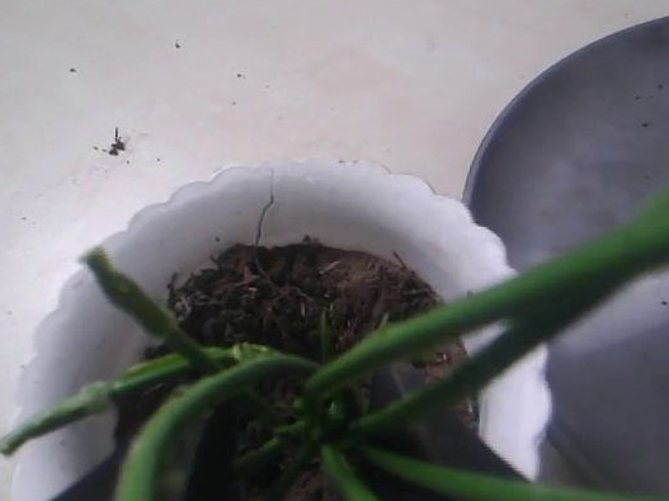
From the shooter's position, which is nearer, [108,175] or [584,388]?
[584,388]

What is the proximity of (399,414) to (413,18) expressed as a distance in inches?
10.44

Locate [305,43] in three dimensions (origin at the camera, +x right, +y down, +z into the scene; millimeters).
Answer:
(-15, -107, 320)

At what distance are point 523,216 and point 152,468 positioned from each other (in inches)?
7.55

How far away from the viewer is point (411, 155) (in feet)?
0.876

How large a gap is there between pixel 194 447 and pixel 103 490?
14 millimetres

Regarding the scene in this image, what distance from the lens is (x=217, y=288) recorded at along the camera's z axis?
158mm

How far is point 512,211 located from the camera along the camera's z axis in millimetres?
241

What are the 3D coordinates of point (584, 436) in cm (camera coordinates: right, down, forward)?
(7.5, 5.6, 19.4)

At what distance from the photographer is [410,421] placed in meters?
0.092

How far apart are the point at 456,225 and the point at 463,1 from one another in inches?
8.23

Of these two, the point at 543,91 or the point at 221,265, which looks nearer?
the point at 221,265

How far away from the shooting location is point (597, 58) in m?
0.271

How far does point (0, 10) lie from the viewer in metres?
0.392

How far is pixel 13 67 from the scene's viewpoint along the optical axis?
0.354 m

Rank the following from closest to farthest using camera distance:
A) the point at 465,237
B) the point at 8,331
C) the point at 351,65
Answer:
1. the point at 465,237
2. the point at 8,331
3. the point at 351,65

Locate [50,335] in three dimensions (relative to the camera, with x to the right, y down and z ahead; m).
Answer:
(-0.061, 0.018, 0.134)

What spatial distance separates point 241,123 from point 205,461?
23.3 cm

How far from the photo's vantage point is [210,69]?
12.69 inches

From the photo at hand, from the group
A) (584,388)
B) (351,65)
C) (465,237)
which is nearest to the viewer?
(465,237)

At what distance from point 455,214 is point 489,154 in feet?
0.368

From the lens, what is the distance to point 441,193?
25.4cm
